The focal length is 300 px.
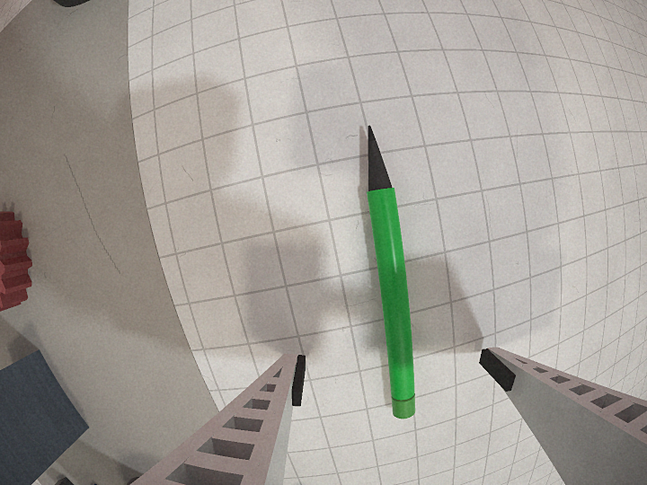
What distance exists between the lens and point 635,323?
9.7 centimetres

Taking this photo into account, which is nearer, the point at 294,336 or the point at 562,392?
the point at 562,392

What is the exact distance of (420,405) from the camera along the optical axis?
3.92 inches

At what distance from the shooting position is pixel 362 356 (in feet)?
0.32

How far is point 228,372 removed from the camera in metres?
0.10

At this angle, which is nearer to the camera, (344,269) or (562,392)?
(562,392)

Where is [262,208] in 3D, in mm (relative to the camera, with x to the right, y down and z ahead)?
(-19, -11, 92)

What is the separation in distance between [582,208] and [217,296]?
149 millimetres

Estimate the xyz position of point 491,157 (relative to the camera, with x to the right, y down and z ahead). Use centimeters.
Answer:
(5.9, -3.0, 9.0)

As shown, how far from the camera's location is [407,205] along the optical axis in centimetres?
9.2

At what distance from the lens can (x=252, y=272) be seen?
0.09 meters

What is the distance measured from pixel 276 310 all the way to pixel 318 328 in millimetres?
15

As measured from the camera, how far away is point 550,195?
91mm

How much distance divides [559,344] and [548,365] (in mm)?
10

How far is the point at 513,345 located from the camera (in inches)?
3.83

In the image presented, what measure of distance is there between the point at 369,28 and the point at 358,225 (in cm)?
7.2
